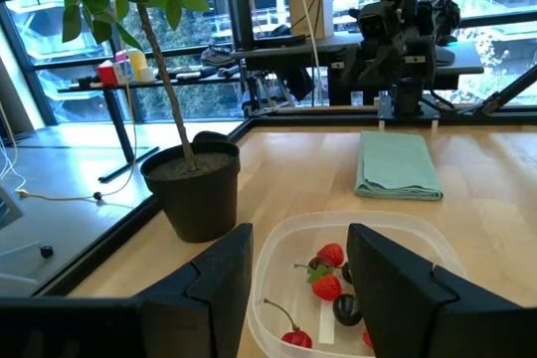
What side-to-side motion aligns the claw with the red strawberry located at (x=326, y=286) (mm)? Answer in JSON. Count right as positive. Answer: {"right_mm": 37}
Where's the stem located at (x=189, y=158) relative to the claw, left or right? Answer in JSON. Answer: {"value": "left"}
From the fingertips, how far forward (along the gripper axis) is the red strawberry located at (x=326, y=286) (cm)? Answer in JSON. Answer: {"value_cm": 14.2}
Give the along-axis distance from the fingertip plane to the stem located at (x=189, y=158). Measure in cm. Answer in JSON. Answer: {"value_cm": 27.9}
